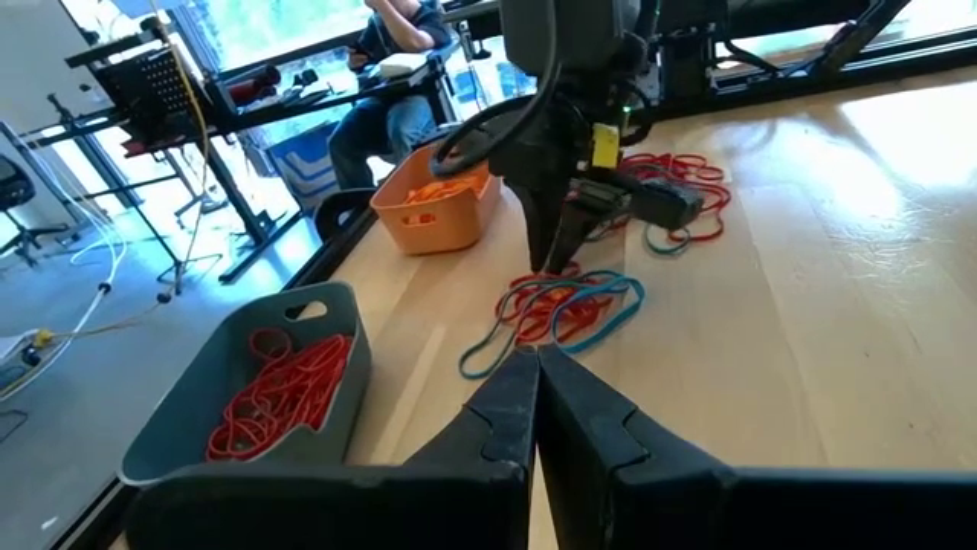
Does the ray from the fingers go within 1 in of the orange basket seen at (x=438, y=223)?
Nope
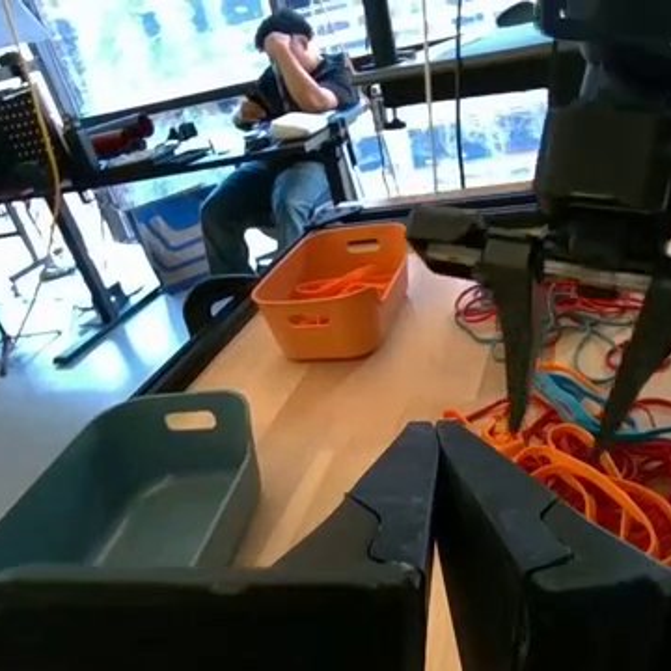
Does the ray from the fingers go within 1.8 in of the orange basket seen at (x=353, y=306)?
Nope
